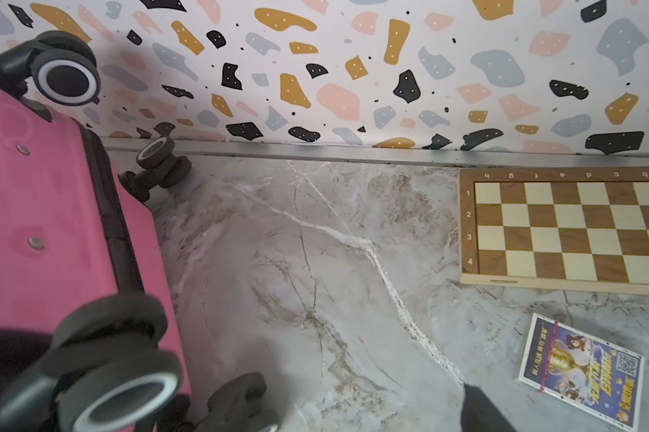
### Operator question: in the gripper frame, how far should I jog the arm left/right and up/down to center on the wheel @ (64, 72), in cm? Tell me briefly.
Move 25.6 cm left and 5.9 cm up.

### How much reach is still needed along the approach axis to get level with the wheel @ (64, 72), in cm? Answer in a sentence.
Along where the gripper points, the separation between its tips and the wheel @ (64, 72) is 25.1 cm.

